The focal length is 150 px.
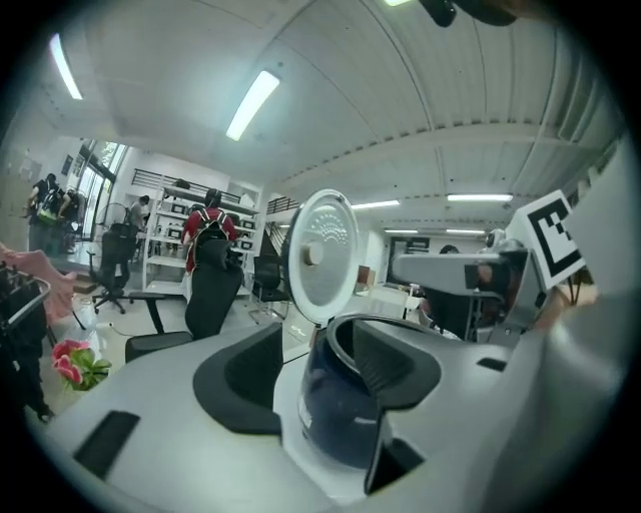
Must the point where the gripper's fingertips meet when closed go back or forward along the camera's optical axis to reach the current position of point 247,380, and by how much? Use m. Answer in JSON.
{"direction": "back", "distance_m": 0.055}

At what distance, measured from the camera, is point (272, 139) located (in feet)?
6.876

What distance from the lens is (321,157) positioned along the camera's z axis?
253.1 centimetres

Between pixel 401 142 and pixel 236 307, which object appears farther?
pixel 236 307

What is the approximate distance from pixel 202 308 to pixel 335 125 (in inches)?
97.06

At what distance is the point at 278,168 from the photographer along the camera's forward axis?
120.40 inches

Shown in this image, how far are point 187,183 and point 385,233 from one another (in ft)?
20.659

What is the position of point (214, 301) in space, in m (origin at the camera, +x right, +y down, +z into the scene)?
(-0.575, 0.275, 0.719)

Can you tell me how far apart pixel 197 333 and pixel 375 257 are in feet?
19.072

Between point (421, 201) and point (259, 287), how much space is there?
4179mm

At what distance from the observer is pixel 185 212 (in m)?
2.046

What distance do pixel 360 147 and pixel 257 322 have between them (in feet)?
10.424

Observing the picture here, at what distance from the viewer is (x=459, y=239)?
4481mm

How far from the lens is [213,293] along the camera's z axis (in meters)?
0.745

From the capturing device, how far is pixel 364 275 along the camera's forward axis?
5.326 meters

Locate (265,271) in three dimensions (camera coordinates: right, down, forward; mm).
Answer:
(-871, 321, 2406)

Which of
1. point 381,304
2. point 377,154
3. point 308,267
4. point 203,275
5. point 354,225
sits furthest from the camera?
point 377,154

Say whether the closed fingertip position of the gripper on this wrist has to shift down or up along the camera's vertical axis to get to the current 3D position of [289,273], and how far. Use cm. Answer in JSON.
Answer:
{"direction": "up", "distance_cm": 2.4}

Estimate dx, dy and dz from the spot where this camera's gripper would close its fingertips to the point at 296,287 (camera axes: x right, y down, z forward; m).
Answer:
(-0.040, 0.000, 0.111)

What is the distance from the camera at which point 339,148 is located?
2.214 m

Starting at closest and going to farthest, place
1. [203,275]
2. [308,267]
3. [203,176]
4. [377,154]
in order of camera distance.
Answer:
[308,267]
[203,275]
[377,154]
[203,176]

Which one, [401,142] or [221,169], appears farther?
[221,169]

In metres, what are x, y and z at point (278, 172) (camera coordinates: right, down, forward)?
(-0.931, -1.852, 3.250)

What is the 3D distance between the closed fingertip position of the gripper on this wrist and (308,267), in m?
0.151

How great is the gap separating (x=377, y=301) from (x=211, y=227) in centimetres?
190.3

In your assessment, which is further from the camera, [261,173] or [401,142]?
[261,173]

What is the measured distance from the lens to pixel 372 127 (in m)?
1.637
